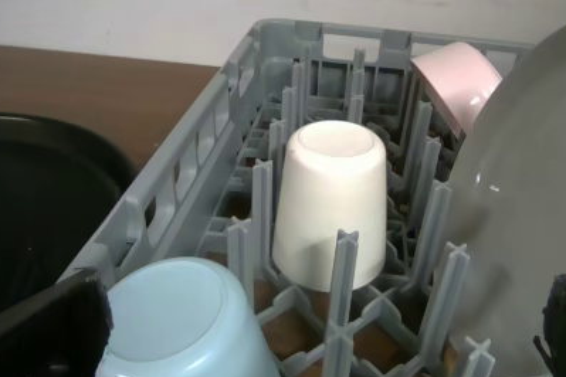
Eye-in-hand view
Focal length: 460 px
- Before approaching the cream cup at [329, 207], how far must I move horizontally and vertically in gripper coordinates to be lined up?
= 0.001 metres right, 0.076 metres down
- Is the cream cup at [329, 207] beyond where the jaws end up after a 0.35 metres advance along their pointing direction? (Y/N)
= N
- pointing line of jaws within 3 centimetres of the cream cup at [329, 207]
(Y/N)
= N
